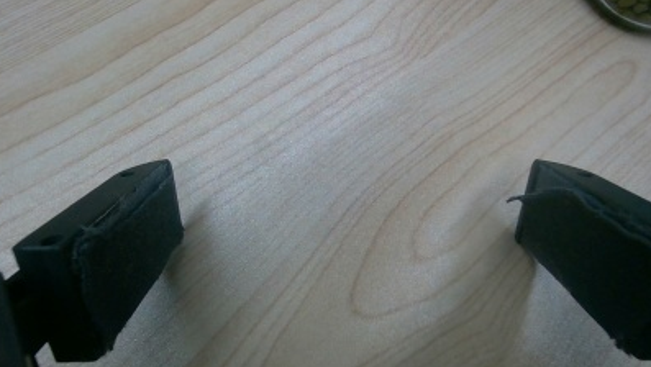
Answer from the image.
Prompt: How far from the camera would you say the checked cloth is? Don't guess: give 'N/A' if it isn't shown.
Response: N/A

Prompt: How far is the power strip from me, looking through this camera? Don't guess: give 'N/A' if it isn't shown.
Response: N/A

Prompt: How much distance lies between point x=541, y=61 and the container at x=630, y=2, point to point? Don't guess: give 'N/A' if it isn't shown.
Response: 45 mm

